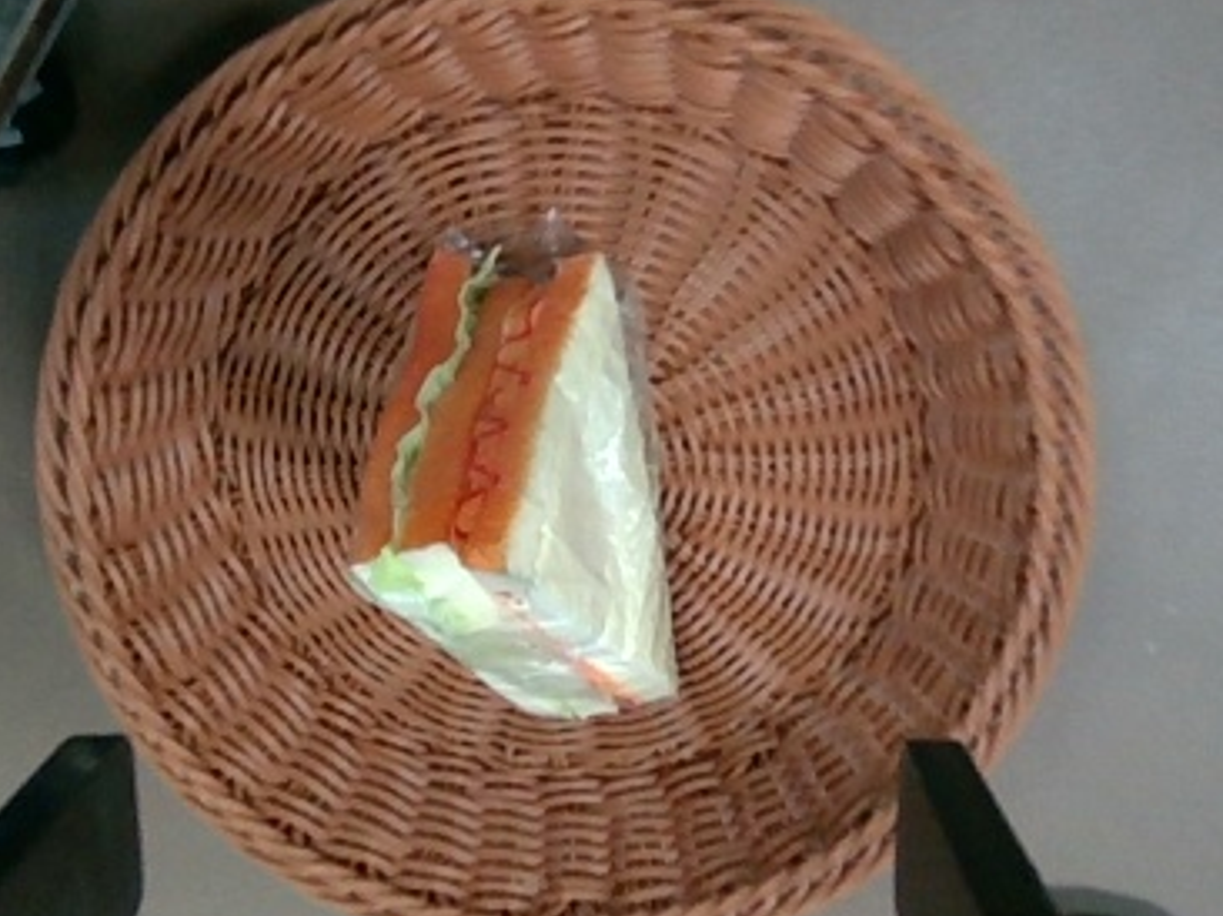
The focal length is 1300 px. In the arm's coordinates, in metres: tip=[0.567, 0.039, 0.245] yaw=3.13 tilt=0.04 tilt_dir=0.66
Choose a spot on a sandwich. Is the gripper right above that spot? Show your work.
Sandwich: at (512, 486)
Going straight down, the gripper lands at: (591, 432)
Gap right in the picture ≈ -0.016 m
Gap up in the picture ≈ -0.003 m
Picture right, in the arm's axes = (cos(yaw), sin(yaw)) = (cos(3.13), sin(3.13)) = (-1.000, 0.012)
Picture up, in the arm's axes = (-sin(yaw), cos(yaw)) = (-0.012, -1.000)
Move = gap right * picture right + gap up * picture up = -0.016 * (-1.000, 0.012) + (-0.003) * (-0.012, -1.000) = (0.016, 0.003) m
Target = tip + move = (0.567, 0.039) + (0.016, 0.003) = (0.583, 0.042) m
Distance to move = sqrt(0.016^2 + 0.003^2) = 0.016 m
Lined up (within 0.02 m)? 0.016 < 0.02, so yes
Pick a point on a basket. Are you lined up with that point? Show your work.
Basket: at (800, 446)
Going straight down, the gripper lands at: (591, 432)
Gap right in the picture ≈ 0.059 m
Gap up in the picture ≈ -0.022 m
Picture right, in the arm's axes = (cos(yaw), sin(yaw)) = (cos(3.13), sin(3.13)) = (-1.000, 0.012)
Picture up, in the arm's axes = (-sin(yaw), cos(yaw)) = (-0.012, -1.000)
Move = gap right * picture right + gap up * picture up = 0.059 * (-1.000, 0.012) + (-0.022) * (-0.012, -1.000) = (-0.059, 0.023) m
Target = tip + move = (0.567, 0.039) + (-0.059, 0.023) = (0.508, 0.062) m
Distance to move = sqrt((-0.059)^2 + 0.023^2) = 0.063 m
Lined up (within 0.02 m)? 0.063 >= 0.02, so no
